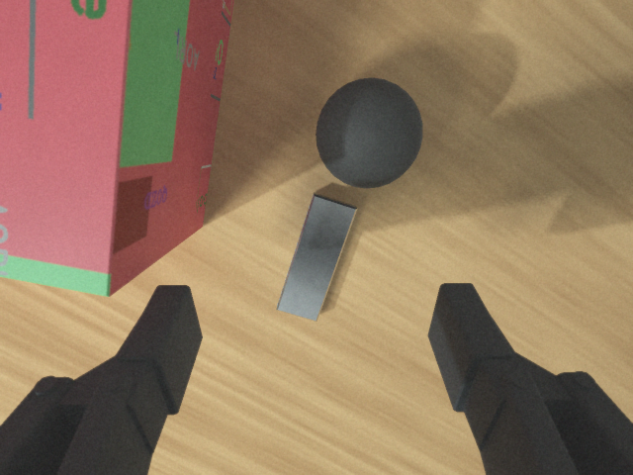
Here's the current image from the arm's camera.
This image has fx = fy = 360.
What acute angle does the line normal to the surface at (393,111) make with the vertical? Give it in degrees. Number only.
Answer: 26
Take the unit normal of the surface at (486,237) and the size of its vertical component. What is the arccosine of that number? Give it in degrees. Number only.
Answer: 0
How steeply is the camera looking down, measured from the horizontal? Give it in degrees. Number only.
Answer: 76
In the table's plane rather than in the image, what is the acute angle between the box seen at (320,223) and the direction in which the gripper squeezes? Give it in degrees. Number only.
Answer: 72
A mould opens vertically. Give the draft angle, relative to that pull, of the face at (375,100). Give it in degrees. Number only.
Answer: 57
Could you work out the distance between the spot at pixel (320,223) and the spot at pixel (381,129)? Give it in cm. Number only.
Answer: 5.3
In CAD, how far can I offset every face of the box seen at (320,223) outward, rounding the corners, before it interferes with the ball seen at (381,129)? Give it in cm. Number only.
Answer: 1.2
